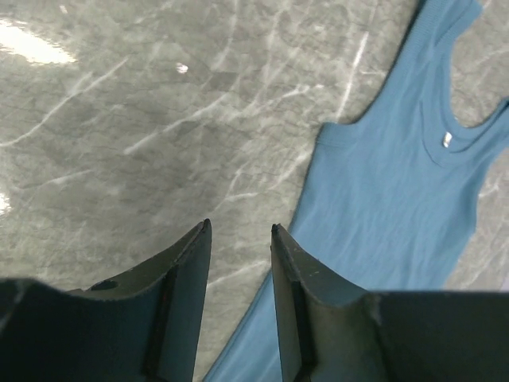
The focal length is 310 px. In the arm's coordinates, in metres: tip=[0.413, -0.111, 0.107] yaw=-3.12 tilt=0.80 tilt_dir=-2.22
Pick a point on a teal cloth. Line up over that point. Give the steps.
Teal cloth: pixel (386, 214)
Going straight down, the gripper lands at: (177, 186)
Error right in the picture: about 0.245 m
Error up in the picture: about -0.066 m
Picture right, in the arm's axes = (cos(yaw), sin(yaw)) = (cos(-3.12), sin(-3.12)) = (-1.000, -0.022)
Picture up, in the arm's axes = (-sin(yaw), cos(yaw)) = (0.022, -1.000)
Move = error right * picture right + error up * picture up = 0.245 * (-1.000, -0.022) + (-0.066) * (0.022, -1.000) = (-0.246, 0.061) m
Target = tip + move = (0.413, -0.111) + (-0.246, 0.061) = (0.167, -0.050) m
Length of the move = sqrt((-0.246)^2 + 0.061^2) = 0.253 m
Already lined up (within 0.02 m)? 0.253 >= 0.02, so no
